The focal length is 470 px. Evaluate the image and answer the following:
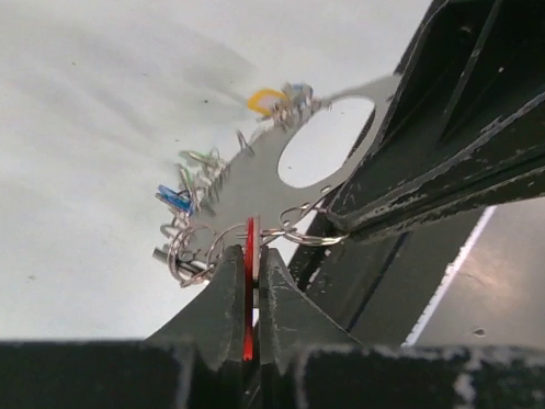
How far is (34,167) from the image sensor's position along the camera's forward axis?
375mm

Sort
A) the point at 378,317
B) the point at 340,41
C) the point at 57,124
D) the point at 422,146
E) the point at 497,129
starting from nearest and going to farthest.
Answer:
the point at 497,129
the point at 422,146
the point at 57,124
the point at 340,41
the point at 378,317

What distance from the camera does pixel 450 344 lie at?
0.488 meters

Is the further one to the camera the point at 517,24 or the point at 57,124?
the point at 57,124

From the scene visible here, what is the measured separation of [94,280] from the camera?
1.324 feet

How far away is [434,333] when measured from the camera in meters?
0.474

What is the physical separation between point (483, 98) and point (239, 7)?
11.35 inches

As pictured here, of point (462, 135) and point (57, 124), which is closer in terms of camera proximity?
point (462, 135)

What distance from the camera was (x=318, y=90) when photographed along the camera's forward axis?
404 mm

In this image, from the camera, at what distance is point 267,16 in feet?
1.257

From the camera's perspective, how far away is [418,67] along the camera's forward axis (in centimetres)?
15.2

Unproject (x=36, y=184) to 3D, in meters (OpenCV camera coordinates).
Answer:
(-0.192, -0.016, 0.378)

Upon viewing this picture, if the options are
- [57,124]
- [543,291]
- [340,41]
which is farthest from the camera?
[543,291]

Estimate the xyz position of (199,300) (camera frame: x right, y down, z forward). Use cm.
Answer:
(-1.5, 2.0, 9.8)

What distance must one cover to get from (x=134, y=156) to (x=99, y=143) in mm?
30

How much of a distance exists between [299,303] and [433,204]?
5.9 cm

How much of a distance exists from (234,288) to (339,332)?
30 mm

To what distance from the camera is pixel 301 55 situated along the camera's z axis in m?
0.395

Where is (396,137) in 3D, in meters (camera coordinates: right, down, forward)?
(0.039, -0.021, 0.151)

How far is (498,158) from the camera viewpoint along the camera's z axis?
0.122m

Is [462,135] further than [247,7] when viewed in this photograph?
No
